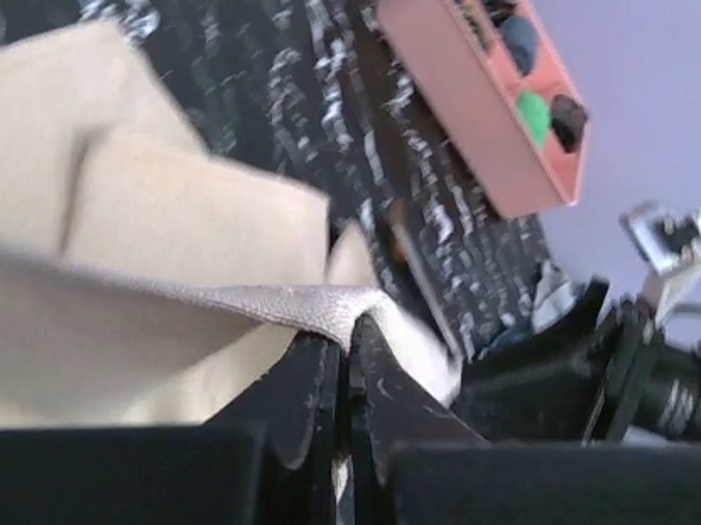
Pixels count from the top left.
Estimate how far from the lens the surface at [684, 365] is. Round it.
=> 38 centimetres, roughly.
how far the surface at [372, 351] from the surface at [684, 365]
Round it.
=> Straight line: 33 centimetres.
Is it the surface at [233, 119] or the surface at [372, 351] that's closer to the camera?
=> The nearer one is the surface at [372, 351].
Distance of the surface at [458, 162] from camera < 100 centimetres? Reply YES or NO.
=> YES
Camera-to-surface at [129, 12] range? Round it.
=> I'd say 41 centimetres.
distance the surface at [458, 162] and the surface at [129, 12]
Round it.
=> About 41 centimetres apart.
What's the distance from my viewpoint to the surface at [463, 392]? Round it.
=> 40 centimetres, roughly.
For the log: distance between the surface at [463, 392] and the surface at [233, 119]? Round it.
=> Just about 24 centimetres.
